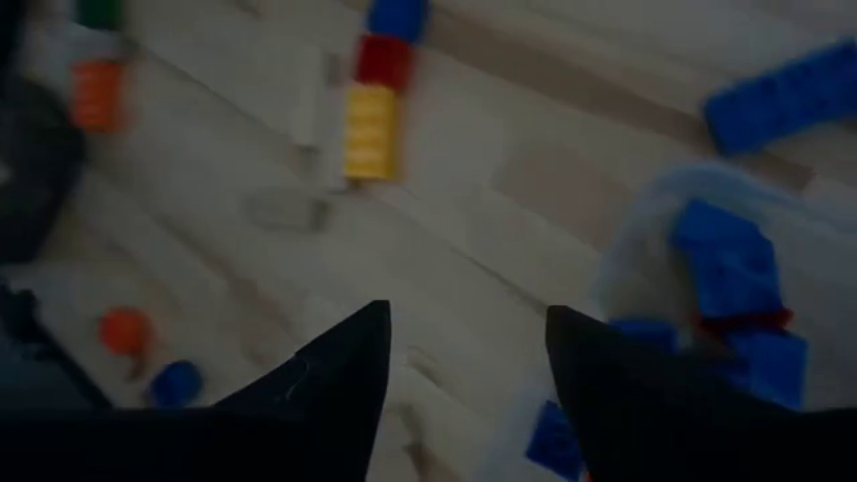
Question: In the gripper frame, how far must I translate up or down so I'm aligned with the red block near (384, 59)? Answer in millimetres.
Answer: 70 mm up

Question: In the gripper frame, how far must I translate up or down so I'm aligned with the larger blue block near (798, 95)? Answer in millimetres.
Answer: 50 mm up

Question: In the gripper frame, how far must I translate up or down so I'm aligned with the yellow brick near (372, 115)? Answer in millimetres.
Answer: 33 mm up

